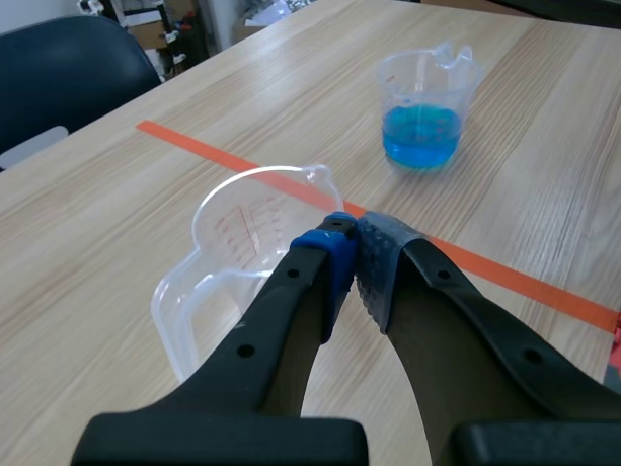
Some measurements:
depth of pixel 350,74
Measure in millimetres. 562 mm.
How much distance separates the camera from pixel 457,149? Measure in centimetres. 42.0 cm.
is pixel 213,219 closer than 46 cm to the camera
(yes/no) Yes.
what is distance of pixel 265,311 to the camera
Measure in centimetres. 7.2 cm.
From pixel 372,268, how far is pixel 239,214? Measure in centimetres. 19.4 cm.
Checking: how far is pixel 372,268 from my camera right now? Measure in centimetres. 10.8 cm.
